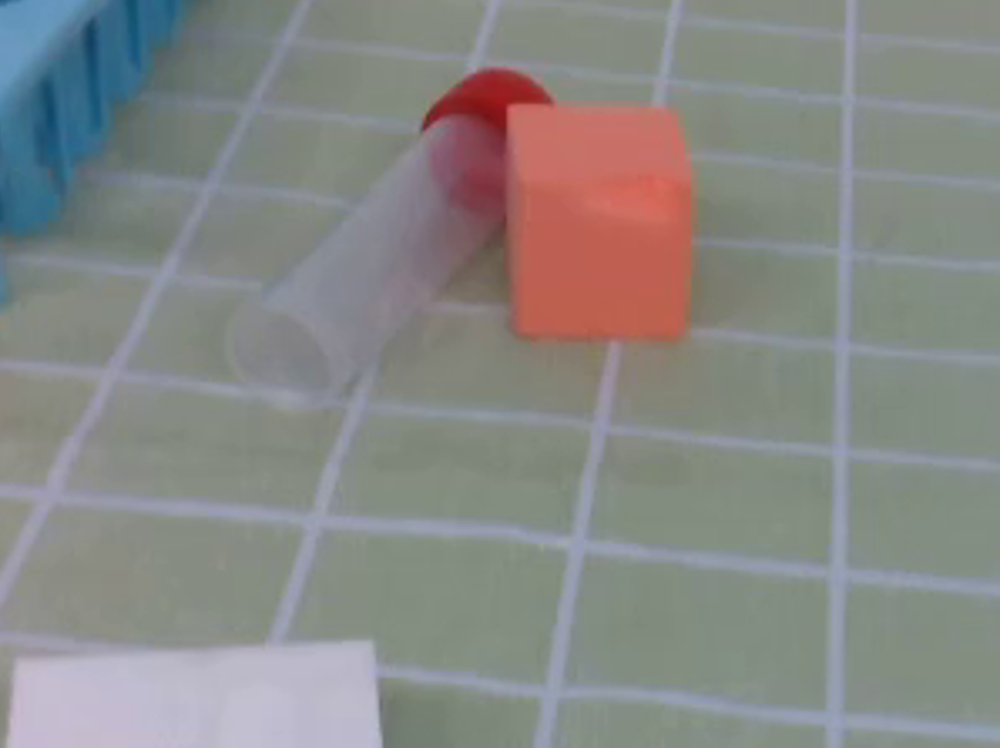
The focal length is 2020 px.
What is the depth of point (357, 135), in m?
0.498
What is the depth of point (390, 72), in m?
0.525
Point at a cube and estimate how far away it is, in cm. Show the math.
Pixel: (598, 179)
Edges: (600, 105), (600, 337)
Apparent size = 337 − 105 = 232 px
Actual size ≈ 4.9 cm
Depth = focal length × actual size ÷ apparent size = 2020 × 4.9 ÷ 232 = 42.7 cm
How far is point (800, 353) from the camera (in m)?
0.444
